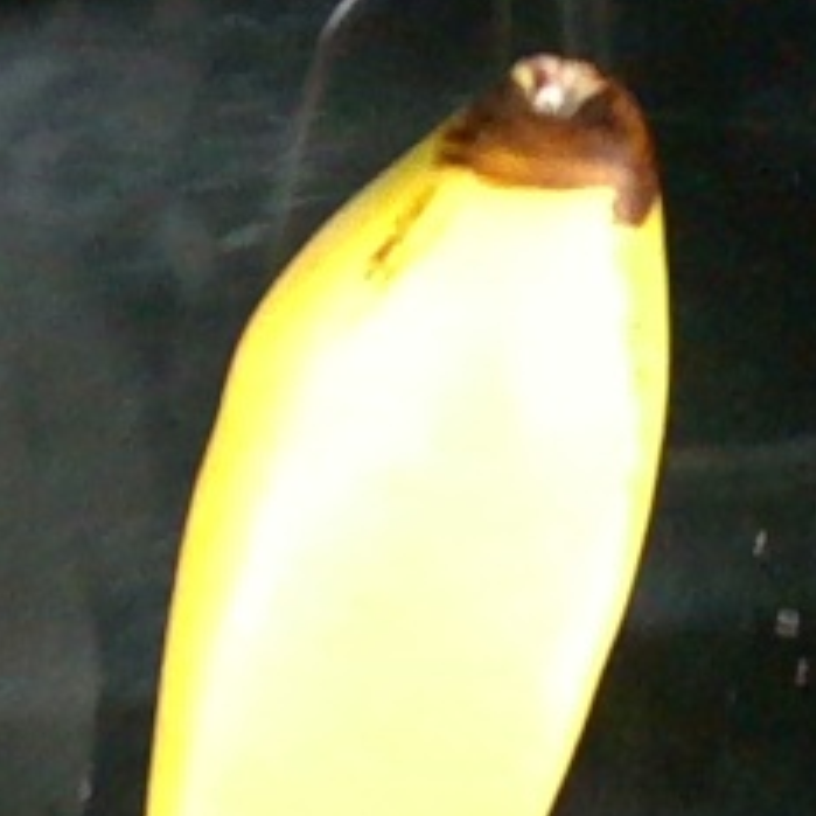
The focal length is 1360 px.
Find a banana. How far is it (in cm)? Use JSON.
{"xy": [425, 492], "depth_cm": 10.3}
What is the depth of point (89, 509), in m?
0.196
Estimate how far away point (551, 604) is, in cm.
10.7
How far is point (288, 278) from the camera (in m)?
0.111
